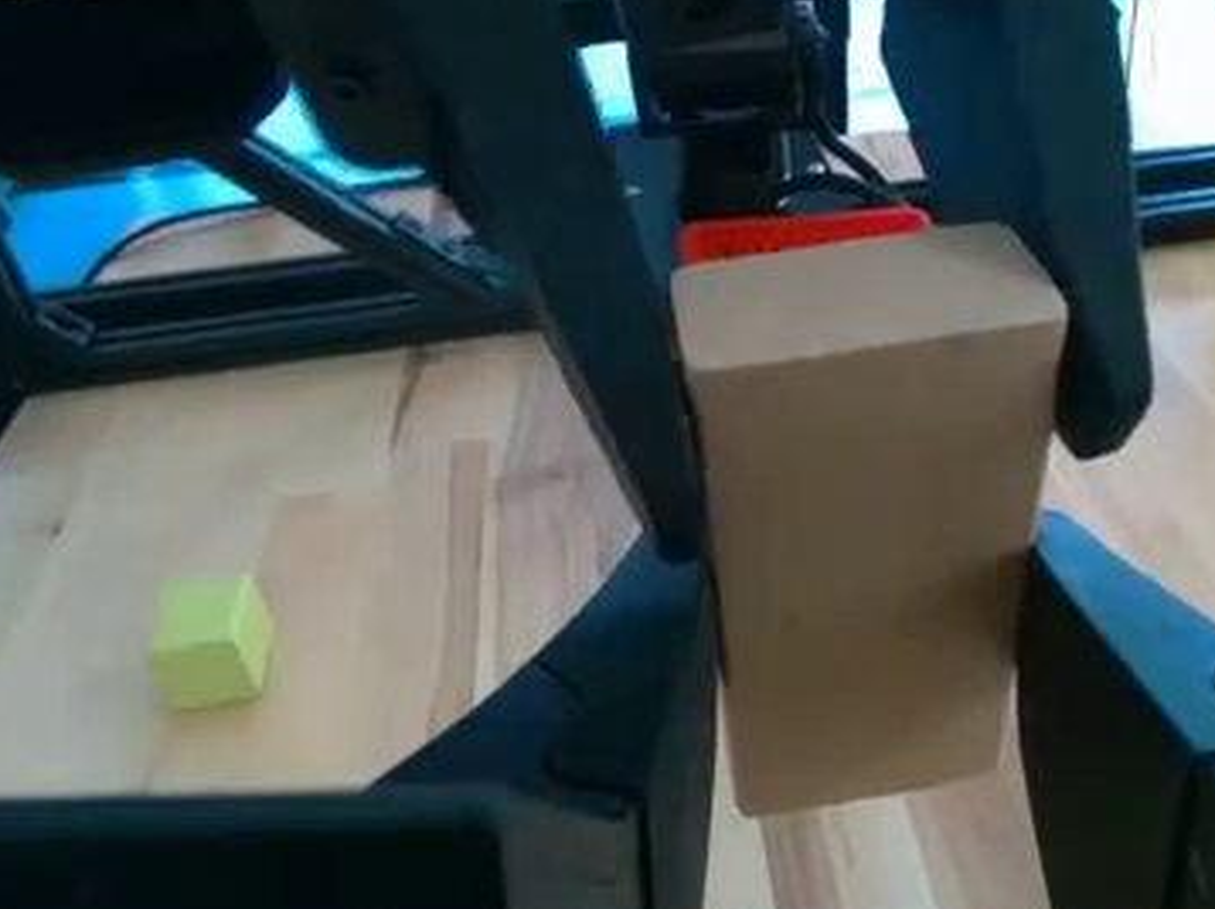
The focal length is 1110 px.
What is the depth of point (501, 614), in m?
0.405
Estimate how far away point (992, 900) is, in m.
0.307
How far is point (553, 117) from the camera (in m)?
0.084
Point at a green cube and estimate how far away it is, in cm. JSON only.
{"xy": [216, 614], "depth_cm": 36.8}
